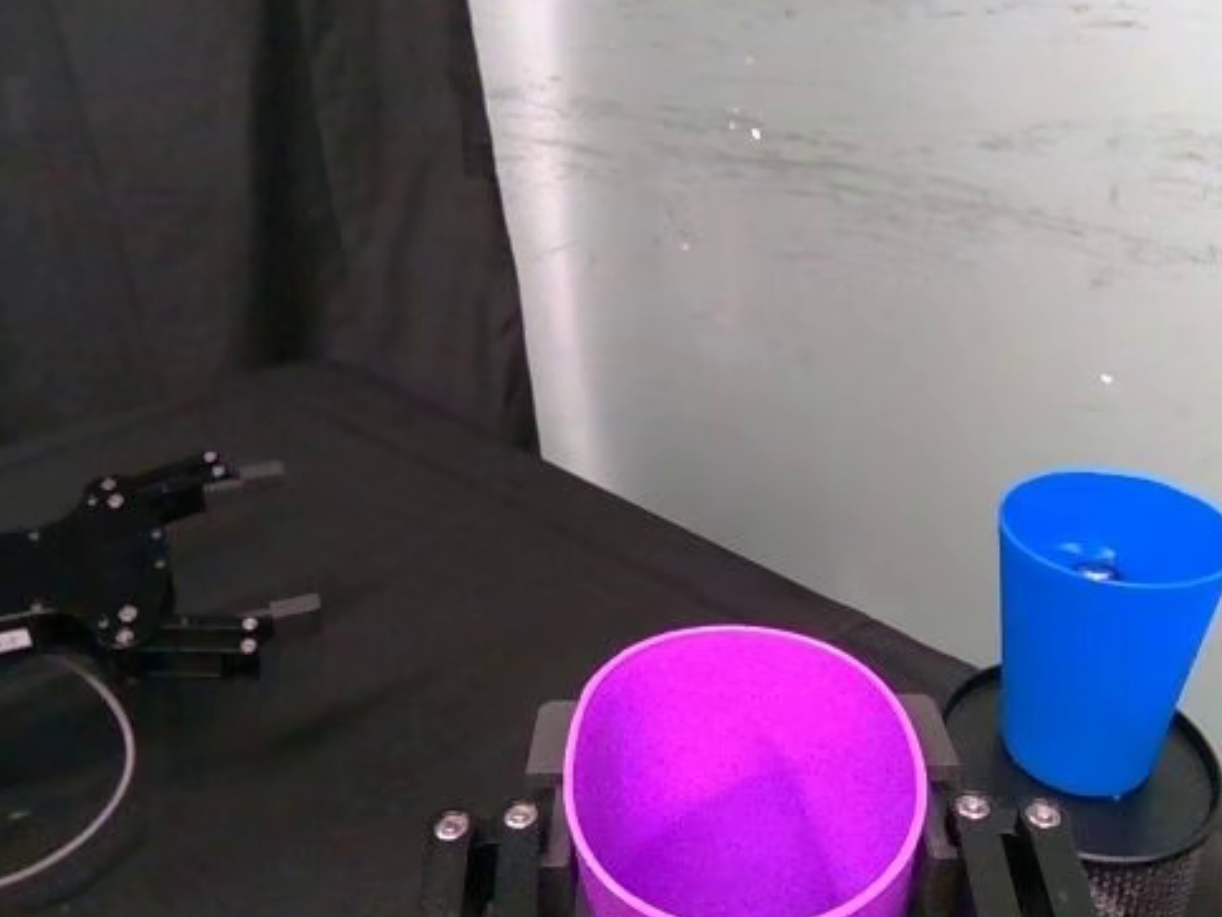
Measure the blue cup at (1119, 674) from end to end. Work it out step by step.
True span ≈ 9.7 cm
Edges: (1119, 473), (1119, 799)
Apparent span = 799 - 473 = 326 px
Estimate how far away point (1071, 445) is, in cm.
73.7
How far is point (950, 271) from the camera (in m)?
0.760
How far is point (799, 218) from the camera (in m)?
0.844
